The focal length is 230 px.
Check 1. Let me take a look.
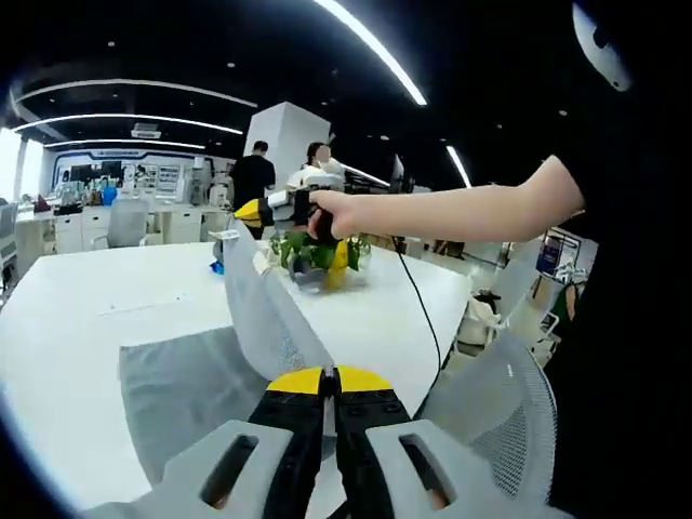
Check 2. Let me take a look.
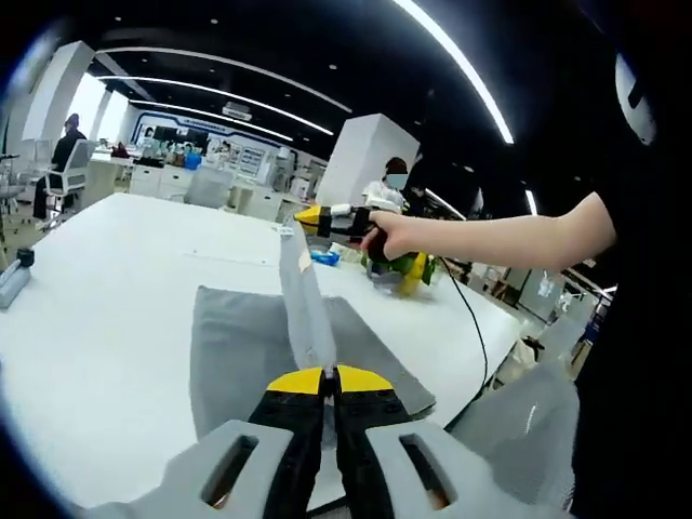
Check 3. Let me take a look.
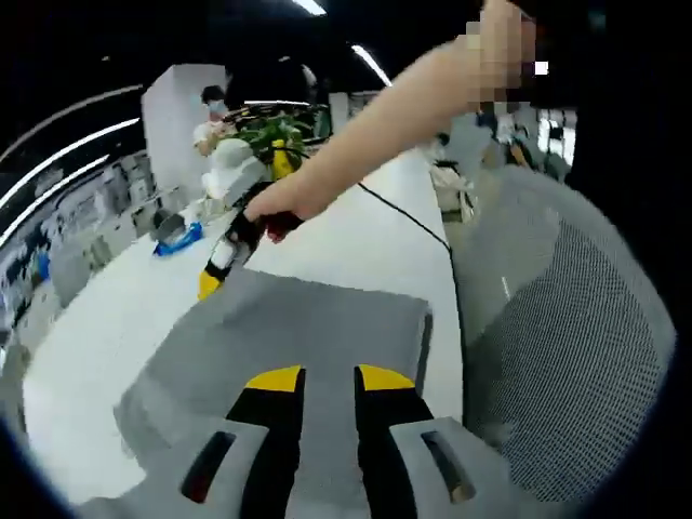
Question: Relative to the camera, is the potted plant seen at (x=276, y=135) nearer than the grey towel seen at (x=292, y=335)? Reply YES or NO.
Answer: NO

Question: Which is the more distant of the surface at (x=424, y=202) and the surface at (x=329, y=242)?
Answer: The surface at (x=424, y=202)

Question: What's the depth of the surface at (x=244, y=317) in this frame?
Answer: 30.4 cm

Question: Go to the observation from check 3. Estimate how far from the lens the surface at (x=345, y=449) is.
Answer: 15.0 cm

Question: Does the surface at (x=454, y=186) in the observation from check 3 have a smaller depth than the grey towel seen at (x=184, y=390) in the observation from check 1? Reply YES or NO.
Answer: NO

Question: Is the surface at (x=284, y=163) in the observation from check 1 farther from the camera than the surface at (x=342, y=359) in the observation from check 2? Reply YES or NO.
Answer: YES

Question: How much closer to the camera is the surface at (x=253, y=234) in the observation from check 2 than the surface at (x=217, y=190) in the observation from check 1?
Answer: 236.8 cm

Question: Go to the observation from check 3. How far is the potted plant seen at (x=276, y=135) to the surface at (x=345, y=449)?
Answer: 75.3 cm

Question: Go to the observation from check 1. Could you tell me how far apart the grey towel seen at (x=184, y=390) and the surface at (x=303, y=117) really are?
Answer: 400.3 cm

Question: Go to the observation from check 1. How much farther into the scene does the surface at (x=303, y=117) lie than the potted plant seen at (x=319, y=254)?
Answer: 245.7 cm

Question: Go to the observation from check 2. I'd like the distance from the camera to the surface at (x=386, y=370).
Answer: 37.7 cm

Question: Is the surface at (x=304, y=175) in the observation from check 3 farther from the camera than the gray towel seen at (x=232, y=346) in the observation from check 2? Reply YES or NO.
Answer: NO

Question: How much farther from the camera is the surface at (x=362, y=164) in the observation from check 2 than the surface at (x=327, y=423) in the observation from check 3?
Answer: 318.4 cm

